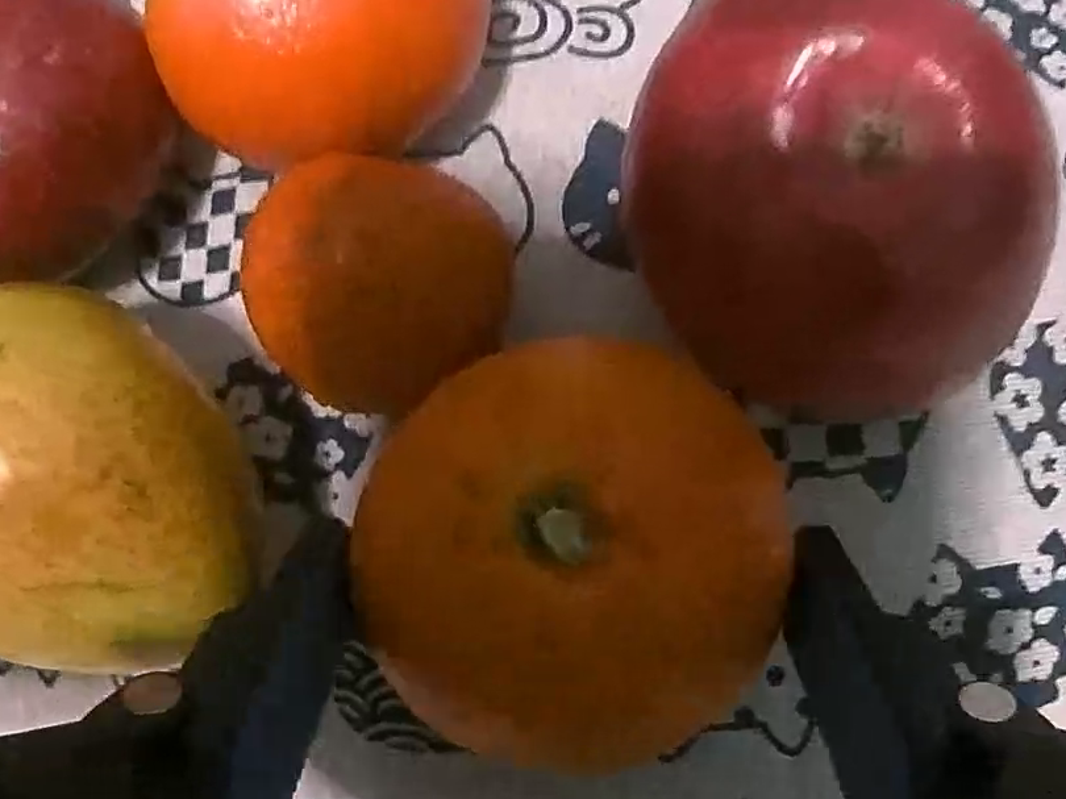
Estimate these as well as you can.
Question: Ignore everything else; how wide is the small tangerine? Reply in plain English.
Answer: The width of the small tangerine is 4.4 cm.

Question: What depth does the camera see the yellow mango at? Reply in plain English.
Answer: The distance between the lens and the yellow mango is 9.1 cm.

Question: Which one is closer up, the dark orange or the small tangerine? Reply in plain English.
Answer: From the camera's viewpoint, the closer of the dark orange and the small tangerine is the dark orange.

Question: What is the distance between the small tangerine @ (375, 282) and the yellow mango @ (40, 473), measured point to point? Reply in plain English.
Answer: Going straight from the small tangerine to the yellow mango covers 5.6 cm.

